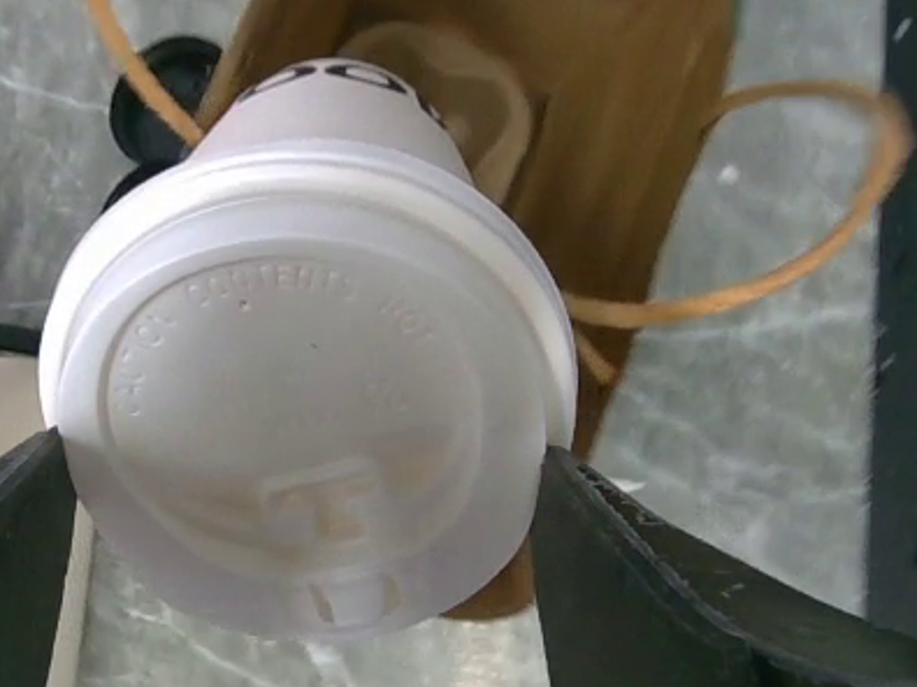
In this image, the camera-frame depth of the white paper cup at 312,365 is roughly 5.3 inches.
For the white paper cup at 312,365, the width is 3.2 inches.
